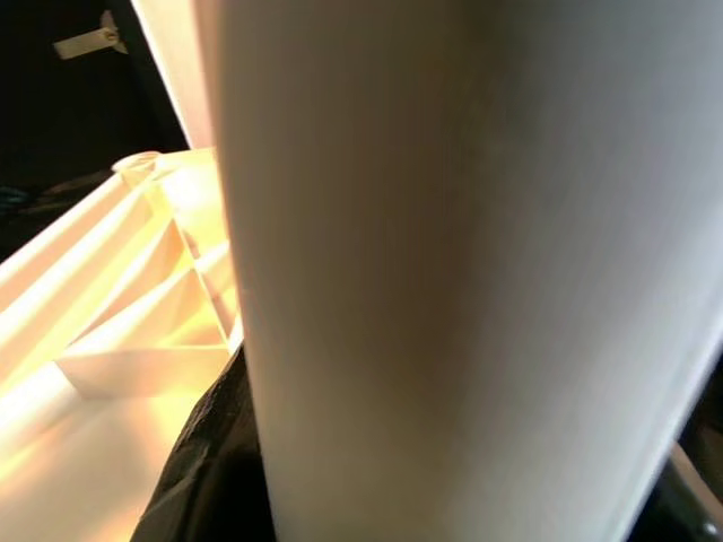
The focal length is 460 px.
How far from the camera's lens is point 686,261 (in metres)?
0.053

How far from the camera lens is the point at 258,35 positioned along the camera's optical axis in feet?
0.154

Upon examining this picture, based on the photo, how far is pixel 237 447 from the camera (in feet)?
0.206

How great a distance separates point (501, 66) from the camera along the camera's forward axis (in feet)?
0.146

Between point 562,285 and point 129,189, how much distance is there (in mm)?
456

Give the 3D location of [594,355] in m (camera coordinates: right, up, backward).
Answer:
(0.028, -0.011, -0.056)

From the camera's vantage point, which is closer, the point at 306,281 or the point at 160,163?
the point at 306,281

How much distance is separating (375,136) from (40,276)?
348 millimetres

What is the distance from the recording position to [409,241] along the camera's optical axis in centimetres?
5.2

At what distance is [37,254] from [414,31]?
382 mm

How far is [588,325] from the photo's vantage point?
5.4 centimetres

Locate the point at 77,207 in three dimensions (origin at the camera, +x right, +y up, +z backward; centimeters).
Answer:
(-25.0, 5.2, -40.0)

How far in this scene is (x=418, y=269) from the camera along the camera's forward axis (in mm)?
52

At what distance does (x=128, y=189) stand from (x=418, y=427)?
44.5 centimetres

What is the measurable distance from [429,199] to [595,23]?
0.022 meters

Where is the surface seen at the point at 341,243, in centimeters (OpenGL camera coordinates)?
(-0.2, 0.3, -5.3)

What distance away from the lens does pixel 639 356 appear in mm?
57

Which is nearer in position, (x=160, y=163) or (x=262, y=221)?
(x=262, y=221)

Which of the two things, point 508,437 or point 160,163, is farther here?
point 160,163

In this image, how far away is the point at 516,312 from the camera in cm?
5.4

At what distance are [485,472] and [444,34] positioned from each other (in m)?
0.055
